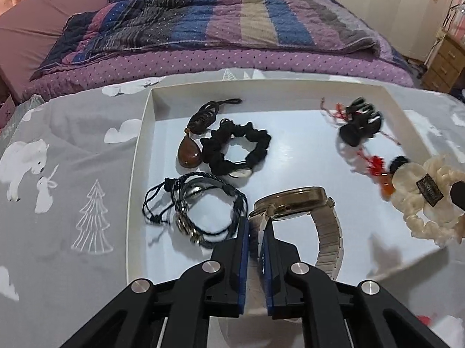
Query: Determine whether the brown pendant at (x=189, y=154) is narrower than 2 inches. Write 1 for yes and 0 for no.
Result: 1
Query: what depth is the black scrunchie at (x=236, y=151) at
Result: 9.3 inches
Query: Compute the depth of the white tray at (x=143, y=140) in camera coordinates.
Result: 8.1 inches
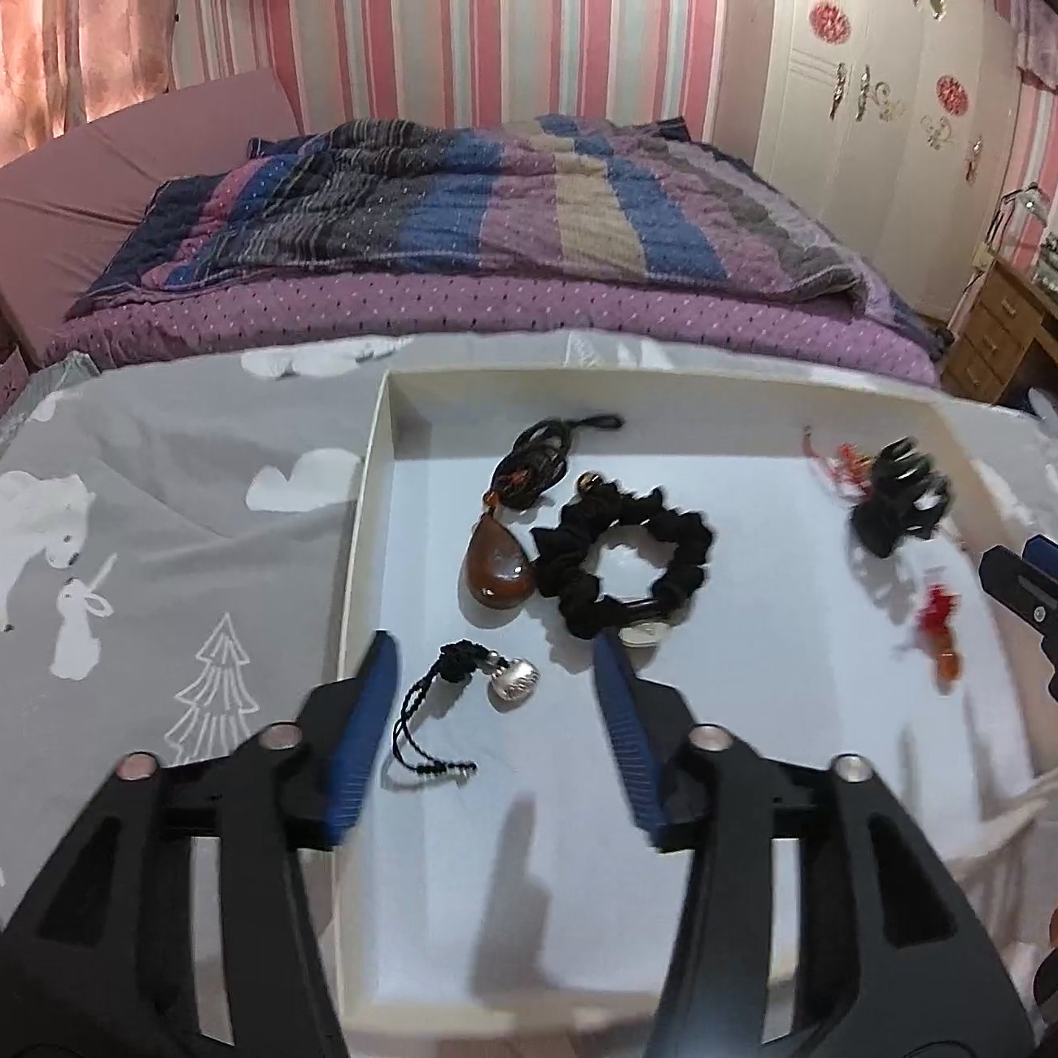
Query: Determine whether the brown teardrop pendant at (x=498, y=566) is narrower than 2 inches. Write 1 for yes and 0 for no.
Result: 1
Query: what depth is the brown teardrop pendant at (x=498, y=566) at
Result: 7.1 inches
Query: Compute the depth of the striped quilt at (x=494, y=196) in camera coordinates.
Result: 40.9 inches
